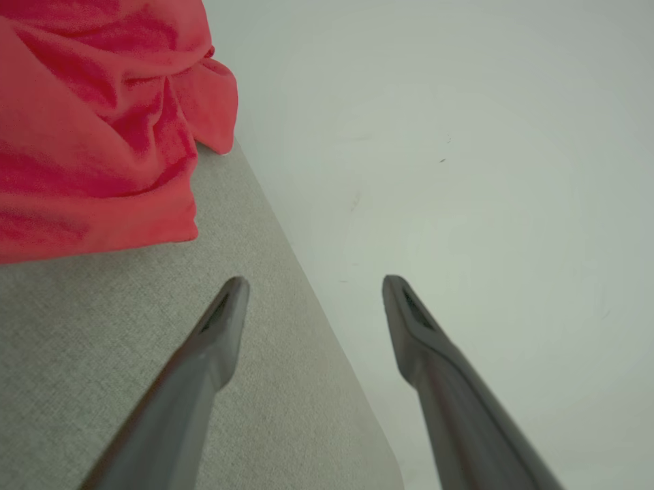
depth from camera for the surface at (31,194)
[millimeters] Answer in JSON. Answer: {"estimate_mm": 91}
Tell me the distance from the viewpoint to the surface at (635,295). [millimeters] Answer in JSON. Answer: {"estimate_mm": 678}
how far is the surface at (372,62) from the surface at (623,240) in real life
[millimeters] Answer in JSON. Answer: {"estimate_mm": 552}
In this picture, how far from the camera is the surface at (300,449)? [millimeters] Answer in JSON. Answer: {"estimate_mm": 247}
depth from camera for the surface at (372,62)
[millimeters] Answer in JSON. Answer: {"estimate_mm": 481}
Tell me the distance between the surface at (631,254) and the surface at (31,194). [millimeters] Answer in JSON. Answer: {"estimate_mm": 849}
